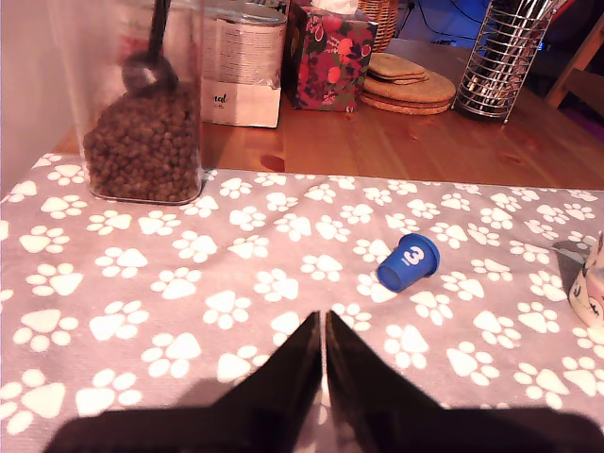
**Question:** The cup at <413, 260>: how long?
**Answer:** 4 centimetres.

